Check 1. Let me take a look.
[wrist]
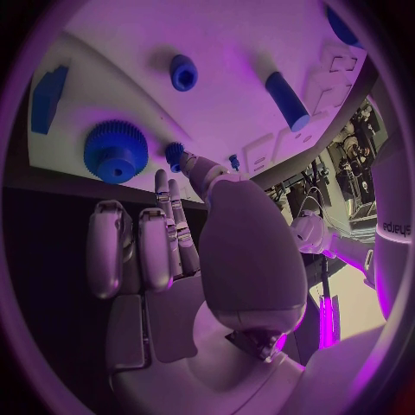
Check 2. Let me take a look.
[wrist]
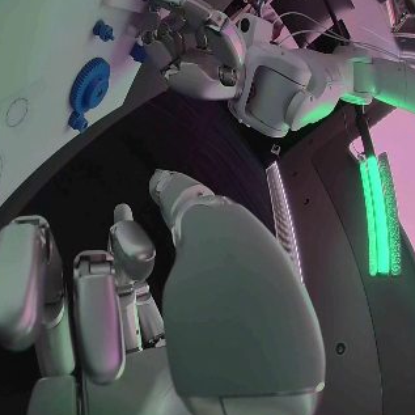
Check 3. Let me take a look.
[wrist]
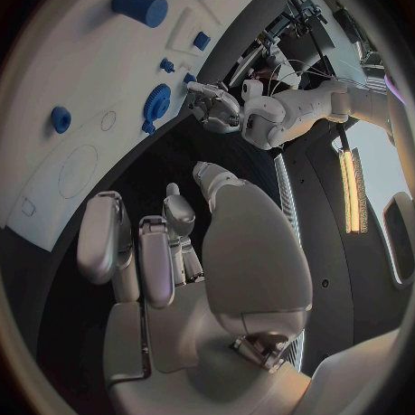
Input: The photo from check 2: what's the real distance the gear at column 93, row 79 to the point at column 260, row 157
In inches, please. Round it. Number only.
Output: 108
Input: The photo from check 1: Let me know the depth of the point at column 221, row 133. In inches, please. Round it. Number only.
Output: 5
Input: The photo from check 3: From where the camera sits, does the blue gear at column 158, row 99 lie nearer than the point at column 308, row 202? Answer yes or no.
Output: Yes
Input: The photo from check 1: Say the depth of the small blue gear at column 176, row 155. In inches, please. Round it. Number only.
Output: 4
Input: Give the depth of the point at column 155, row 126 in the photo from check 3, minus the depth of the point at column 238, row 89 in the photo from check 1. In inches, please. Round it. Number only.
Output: 7
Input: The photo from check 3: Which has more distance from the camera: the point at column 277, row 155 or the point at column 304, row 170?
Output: point at column 277, row 155
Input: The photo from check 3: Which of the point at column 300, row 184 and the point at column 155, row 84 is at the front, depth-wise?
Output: point at column 155, row 84
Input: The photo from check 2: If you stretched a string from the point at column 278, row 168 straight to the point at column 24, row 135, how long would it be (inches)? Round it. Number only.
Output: 114
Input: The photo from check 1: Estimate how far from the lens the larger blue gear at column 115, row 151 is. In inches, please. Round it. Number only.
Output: 3
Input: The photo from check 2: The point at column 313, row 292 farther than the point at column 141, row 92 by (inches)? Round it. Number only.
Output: 37
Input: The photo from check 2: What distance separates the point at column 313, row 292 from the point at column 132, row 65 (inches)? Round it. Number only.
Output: 68
